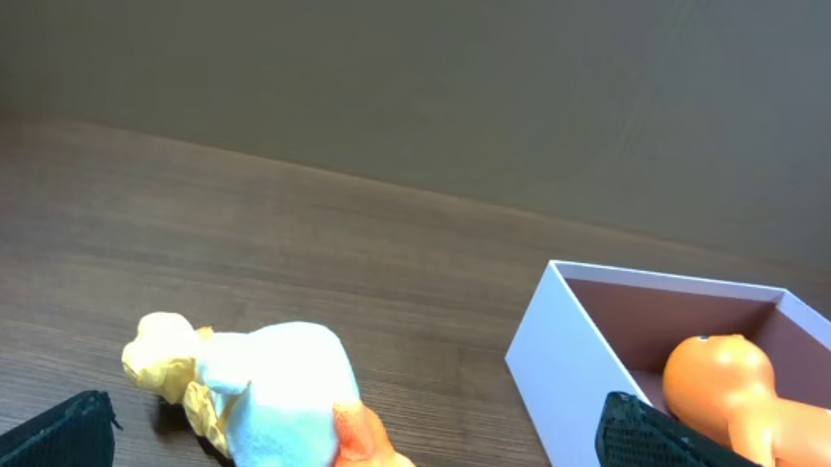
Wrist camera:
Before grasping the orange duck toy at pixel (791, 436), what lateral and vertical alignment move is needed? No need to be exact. 10 inches right / 6 inches down
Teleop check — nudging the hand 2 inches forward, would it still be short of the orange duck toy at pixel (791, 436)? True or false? true
